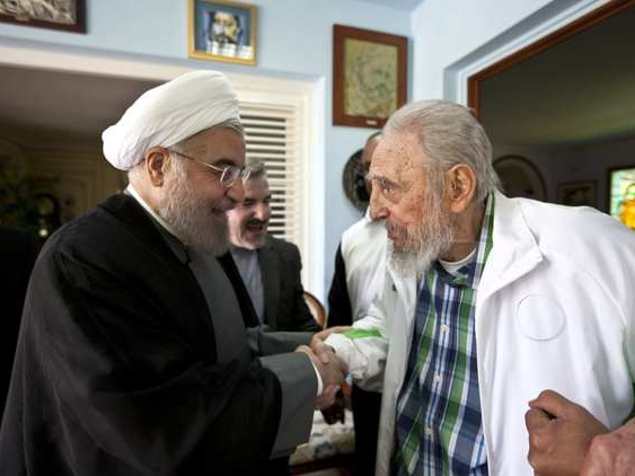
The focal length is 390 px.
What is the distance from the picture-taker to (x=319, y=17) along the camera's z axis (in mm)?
3000

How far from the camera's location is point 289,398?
3.45ft

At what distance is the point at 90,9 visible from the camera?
2.52 meters

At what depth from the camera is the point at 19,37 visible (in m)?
2.42

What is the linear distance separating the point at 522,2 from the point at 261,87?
71.2 inches

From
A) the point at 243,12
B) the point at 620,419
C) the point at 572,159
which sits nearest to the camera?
the point at 620,419

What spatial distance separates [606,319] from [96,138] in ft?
28.2

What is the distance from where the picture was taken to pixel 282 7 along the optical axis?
2.91 m

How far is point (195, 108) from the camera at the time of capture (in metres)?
1.27

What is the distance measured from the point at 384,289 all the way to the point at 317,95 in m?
2.08

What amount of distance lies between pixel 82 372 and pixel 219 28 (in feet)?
8.49

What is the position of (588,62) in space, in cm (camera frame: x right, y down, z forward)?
(140, -91, 202)

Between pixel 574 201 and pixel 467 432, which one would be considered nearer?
pixel 467 432

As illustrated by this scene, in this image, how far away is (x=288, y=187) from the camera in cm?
324

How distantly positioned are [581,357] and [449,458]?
49cm

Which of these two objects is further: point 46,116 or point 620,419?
point 46,116

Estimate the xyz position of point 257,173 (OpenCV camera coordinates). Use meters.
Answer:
(-0.34, -0.37, 2.21)

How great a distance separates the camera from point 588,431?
0.84 meters

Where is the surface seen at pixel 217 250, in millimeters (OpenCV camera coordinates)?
(-343, 44, 1339)

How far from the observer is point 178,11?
105 inches

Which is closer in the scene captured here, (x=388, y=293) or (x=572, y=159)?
(x=388, y=293)

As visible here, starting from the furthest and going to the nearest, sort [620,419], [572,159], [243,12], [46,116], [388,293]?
[46,116], [243,12], [572,159], [388,293], [620,419]

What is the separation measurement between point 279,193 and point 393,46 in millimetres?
1499
